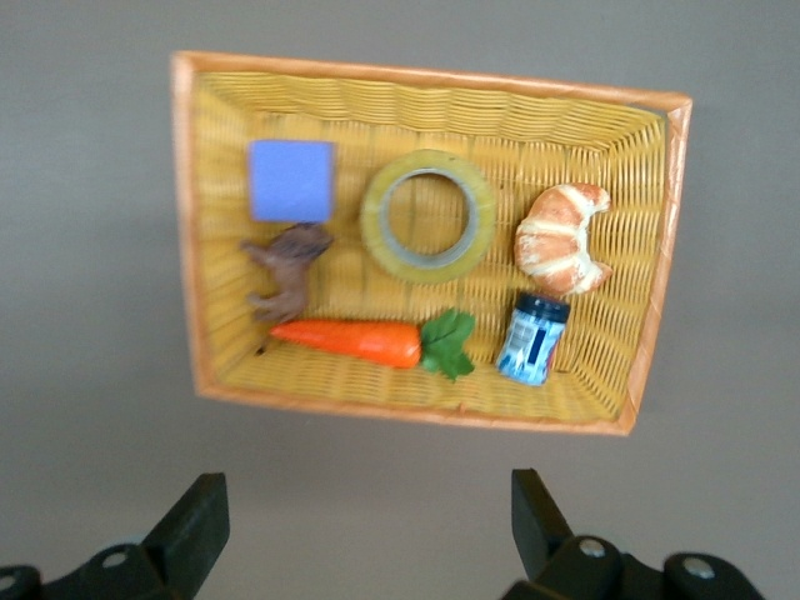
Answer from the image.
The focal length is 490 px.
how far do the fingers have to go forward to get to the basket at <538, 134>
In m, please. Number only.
0.271
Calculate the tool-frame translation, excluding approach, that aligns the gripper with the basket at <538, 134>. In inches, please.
right by 5.1 / up by 6.8
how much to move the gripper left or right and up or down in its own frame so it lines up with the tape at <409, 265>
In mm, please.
right by 19 / up by 61
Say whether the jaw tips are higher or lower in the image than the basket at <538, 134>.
lower
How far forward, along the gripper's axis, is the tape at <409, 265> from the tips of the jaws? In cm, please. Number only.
25.8
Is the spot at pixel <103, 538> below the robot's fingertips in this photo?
yes
